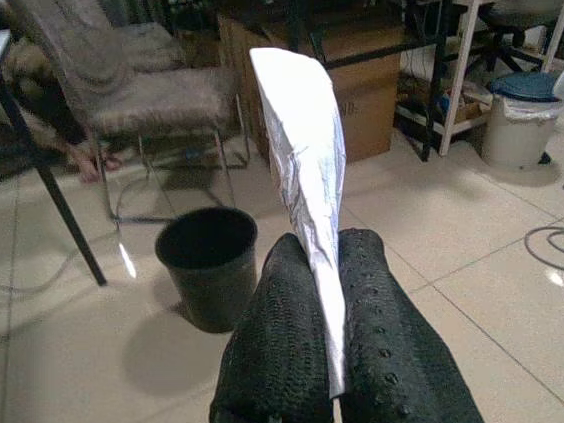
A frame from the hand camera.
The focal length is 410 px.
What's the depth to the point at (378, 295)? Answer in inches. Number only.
2.7
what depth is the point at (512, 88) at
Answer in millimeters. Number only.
1311
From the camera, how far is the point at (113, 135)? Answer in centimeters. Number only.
118.2
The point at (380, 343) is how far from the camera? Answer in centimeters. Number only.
6.0
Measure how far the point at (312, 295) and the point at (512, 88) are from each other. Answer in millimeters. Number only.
1502
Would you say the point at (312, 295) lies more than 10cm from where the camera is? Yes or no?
no
